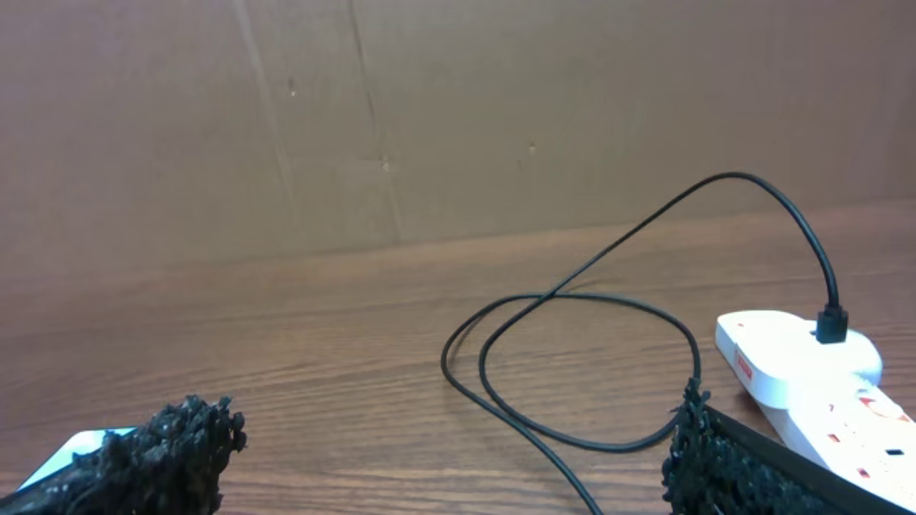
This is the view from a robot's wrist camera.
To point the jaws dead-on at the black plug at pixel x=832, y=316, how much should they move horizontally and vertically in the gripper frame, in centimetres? 21.7 right, 7.1 down
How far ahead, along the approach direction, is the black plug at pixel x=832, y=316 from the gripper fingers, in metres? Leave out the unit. 0.157
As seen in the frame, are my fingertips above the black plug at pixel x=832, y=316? no
